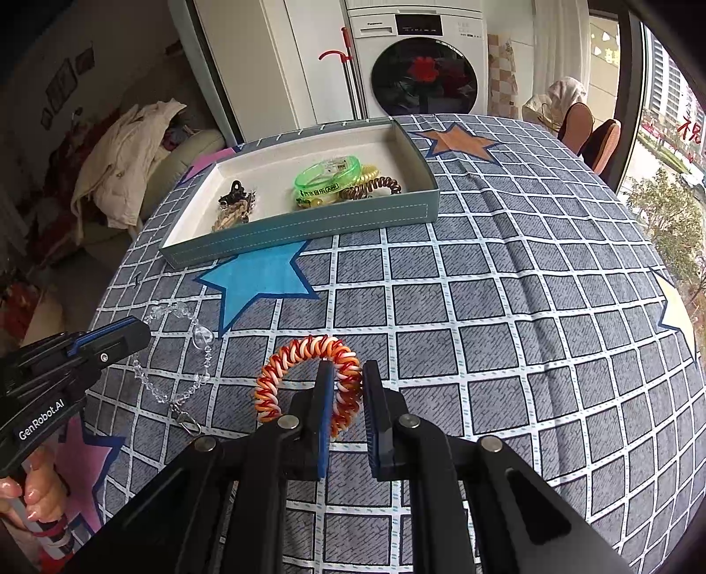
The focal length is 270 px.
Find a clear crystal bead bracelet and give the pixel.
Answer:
(190, 348)

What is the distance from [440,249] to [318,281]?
0.343 feet

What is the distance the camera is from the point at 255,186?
334mm

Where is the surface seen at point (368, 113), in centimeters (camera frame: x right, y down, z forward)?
(10.9, -88.5, 105.1)

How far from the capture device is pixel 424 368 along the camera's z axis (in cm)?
16.1

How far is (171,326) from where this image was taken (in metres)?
0.222

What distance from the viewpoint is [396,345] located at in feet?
0.575

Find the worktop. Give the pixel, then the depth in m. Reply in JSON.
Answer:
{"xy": [507, 309], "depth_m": 0.171}

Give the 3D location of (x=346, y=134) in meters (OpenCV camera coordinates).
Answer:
(0.001, -0.246, 0.344)

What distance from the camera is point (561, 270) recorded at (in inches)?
7.12

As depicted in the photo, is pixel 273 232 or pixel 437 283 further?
pixel 273 232

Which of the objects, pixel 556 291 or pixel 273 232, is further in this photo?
pixel 273 232

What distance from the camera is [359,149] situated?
0.348 metres

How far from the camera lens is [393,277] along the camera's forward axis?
0.676 ft

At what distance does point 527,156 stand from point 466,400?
36.6cm

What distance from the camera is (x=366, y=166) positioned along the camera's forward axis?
294mm

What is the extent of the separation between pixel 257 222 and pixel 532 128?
534mm

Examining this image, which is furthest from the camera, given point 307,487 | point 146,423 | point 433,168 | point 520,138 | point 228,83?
point 228,83

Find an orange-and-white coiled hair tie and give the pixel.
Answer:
[308,375]

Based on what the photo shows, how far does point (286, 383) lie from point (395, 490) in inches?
3.85
